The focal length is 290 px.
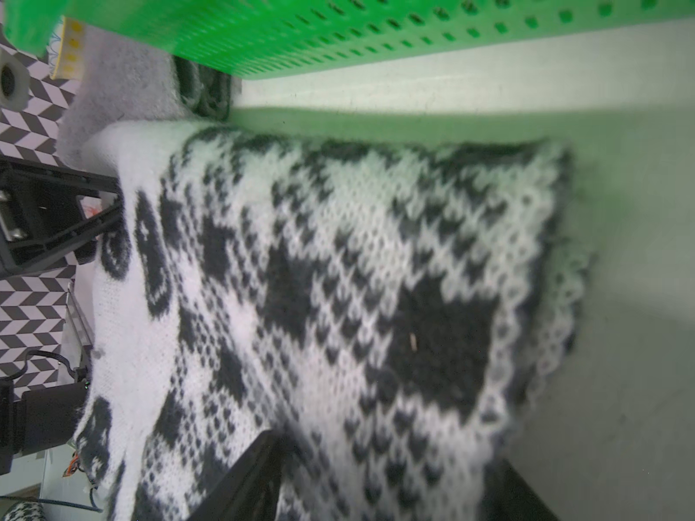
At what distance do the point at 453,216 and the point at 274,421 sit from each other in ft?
0.24

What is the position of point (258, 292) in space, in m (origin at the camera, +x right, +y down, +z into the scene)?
(-0.026, 0.009, 0.085)

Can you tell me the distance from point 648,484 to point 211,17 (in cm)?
18.6

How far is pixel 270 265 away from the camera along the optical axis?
82 mm

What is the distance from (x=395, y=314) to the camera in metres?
0.06

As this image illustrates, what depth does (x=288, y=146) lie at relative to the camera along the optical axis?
8.5cm

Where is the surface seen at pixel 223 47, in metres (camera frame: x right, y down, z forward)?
(-0.055, -0.088, 0.129)

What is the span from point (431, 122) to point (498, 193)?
2.46 inches

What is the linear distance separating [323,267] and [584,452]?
0.281ft

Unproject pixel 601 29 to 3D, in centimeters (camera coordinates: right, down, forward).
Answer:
(6.8, -5.8, 8.2)

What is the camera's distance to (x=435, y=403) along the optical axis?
6.2 cm

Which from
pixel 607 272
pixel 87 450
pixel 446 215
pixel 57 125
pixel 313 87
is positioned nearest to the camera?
pixel 446 215

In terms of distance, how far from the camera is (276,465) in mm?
81

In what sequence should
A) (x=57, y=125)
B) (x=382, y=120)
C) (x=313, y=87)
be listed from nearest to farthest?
(x=382, y=120) < (x=313, y=87) < (x=57, y=125)

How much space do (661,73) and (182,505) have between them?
0.20m

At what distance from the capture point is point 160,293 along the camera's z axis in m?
0.14

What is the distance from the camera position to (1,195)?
166mm

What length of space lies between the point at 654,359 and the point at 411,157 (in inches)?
2.99

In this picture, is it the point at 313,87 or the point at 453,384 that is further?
the point at 313,87

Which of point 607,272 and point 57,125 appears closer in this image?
point 607,272

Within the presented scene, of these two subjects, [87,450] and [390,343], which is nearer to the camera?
[390,343]

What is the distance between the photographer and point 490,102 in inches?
3.83

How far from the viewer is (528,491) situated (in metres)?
0.07
